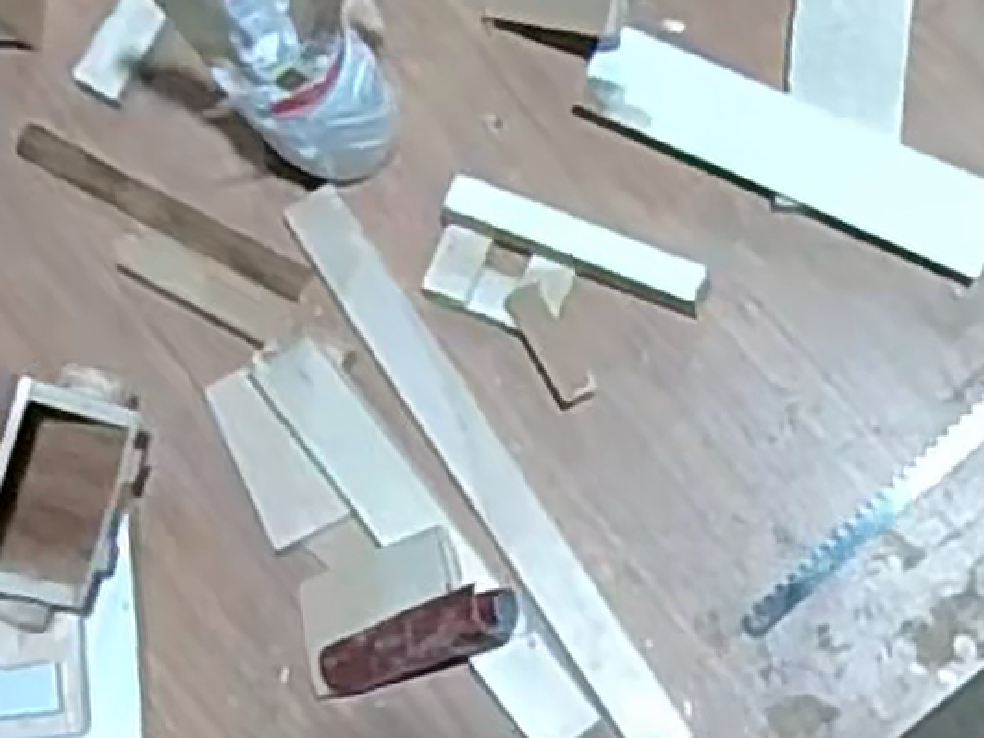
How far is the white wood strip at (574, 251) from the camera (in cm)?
69.3
